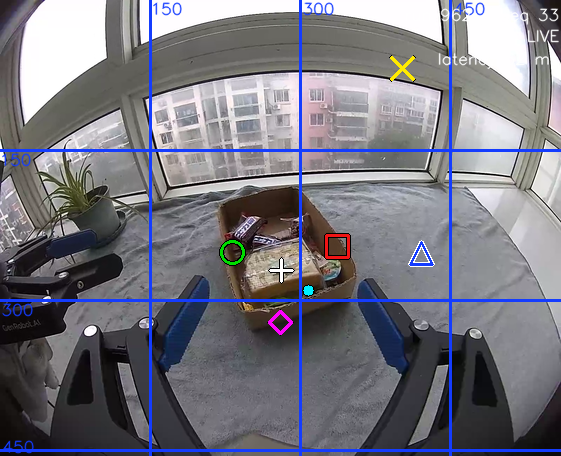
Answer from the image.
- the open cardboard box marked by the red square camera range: 13.2 inches
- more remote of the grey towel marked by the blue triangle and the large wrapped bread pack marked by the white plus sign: The grey towel
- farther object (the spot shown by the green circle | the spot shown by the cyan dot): The spot shown by the green circle
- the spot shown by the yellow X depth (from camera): 14.0 inches
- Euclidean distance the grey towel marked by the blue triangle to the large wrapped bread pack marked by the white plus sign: 11.3 inches
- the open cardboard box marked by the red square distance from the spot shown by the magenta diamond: 5.8 inches
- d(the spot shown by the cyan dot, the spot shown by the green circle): 5.9 inches
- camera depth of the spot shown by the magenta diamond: 11.5 inches
